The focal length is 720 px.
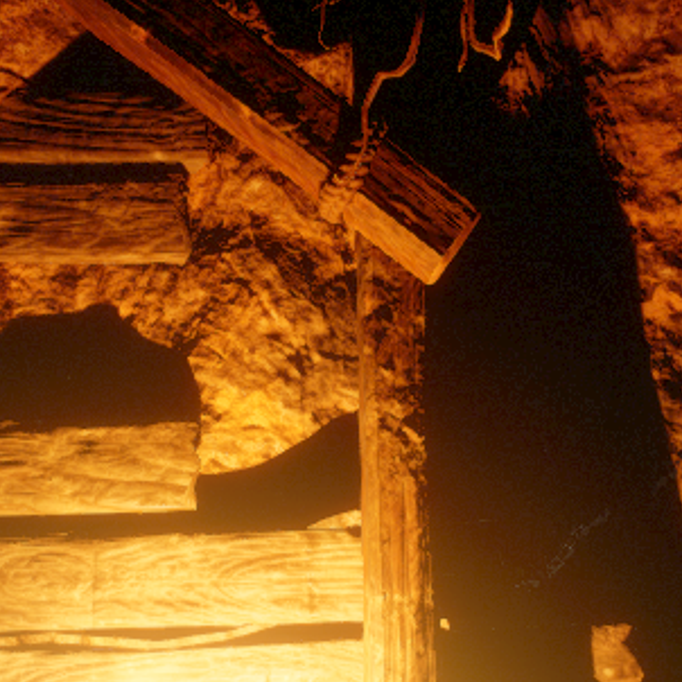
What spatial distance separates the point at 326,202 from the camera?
1.73m

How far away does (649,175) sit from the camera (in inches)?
94.3

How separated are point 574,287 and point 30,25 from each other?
1.81 metres

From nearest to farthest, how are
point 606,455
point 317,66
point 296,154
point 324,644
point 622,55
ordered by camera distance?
point 296,154 < point 324,644 < point 317,66 < point 606,455 < point 622,55

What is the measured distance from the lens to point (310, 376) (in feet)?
7.09

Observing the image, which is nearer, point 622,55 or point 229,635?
point 229,635

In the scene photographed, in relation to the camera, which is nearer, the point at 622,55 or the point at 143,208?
the point at 143,208

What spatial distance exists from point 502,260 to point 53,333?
136 centimetres

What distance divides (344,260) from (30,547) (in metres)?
1.19

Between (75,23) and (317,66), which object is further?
(75,23)

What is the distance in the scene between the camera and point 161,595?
1.87 m

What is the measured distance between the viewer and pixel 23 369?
7.07 feet

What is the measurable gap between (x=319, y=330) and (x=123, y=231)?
2.06ft

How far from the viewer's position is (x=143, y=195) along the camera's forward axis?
2.12 m

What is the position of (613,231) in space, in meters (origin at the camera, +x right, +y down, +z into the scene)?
(0.88, -0.35, 2.37)

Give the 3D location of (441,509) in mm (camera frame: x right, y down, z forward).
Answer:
(308, 519, 2170)

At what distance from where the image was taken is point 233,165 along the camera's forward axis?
6.97 ft

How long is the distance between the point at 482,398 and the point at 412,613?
0.70m

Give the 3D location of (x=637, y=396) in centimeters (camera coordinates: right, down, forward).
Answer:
(95, 18, 229)

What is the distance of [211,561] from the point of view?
6.24ft

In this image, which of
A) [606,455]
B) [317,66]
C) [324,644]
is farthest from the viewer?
[606,455]

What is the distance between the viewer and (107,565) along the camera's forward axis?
188cm

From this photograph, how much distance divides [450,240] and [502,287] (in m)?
0.51
